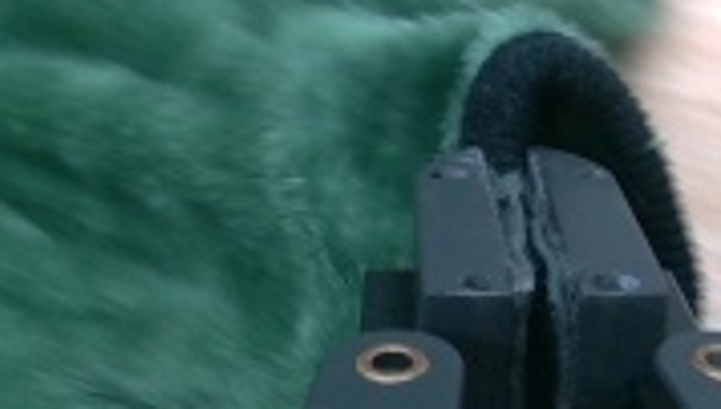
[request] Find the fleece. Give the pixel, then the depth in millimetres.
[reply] [107, 155], 136 millimeters
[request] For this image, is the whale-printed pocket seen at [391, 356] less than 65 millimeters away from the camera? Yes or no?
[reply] Not in view
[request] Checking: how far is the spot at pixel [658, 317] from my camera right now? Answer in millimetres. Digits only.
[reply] 73
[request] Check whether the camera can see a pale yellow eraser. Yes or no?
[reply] No
